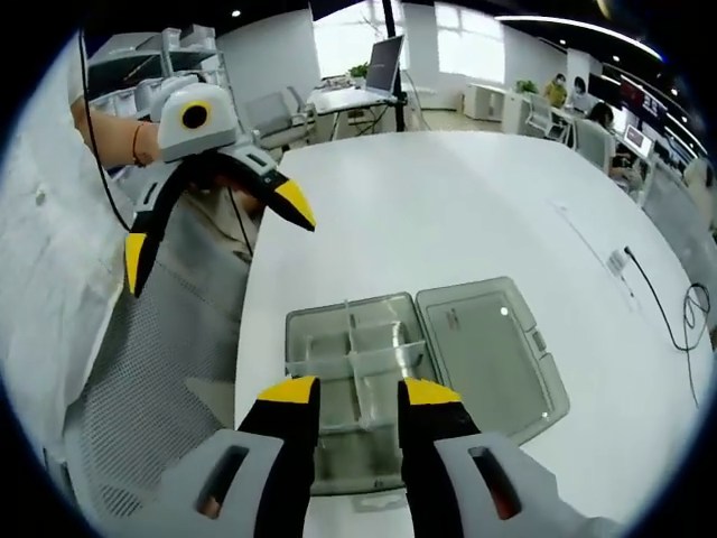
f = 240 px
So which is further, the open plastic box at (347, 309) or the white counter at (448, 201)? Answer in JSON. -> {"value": "white counter"}
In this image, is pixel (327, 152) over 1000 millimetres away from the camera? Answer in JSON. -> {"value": false}
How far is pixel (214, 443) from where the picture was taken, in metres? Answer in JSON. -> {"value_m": 0.048}
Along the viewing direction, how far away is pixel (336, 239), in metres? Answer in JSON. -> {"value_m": 0.343}
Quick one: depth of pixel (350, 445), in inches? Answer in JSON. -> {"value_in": 6.6}
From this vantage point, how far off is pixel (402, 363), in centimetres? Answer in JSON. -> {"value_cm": 20.8}
